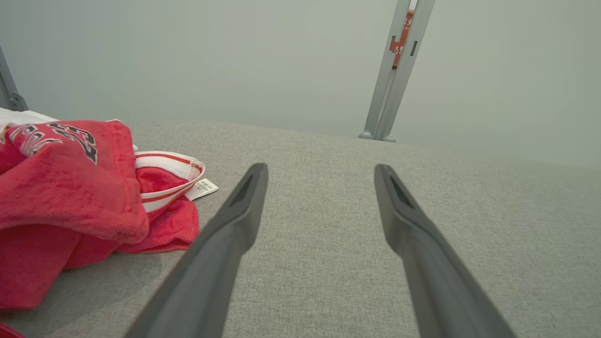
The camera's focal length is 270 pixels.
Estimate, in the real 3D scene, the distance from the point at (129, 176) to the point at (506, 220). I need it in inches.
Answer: The real-world distance between the point at (129, 176) and the point at (506, 220) is approximately 15.3 inches.
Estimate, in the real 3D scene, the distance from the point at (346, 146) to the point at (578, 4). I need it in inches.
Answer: The real-world distance between the point at (346, 146) and the point at (578, 4) is approximately 26.5 inches.
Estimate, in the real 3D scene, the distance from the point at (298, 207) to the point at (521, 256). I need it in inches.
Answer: The real-world distance between the point at (298, 207) and the point at (521, 256) is approximately 9.1 inches.
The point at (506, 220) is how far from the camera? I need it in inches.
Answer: Judging by eye, the point at (506, 220) is 11.6 inches from the camera.
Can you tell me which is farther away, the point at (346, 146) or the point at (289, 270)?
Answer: For the point at (346, 146) versus the point at (289, 270), the deeper object is the point at (346, 146).
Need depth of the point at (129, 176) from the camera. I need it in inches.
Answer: Measured from the camera, the point at (129, 176) is 8.5 inches away.
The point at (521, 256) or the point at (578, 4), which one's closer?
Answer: Of the point at (521, 256) and the point at (578, 4), the one nearer the lens is the point at (521, 256).
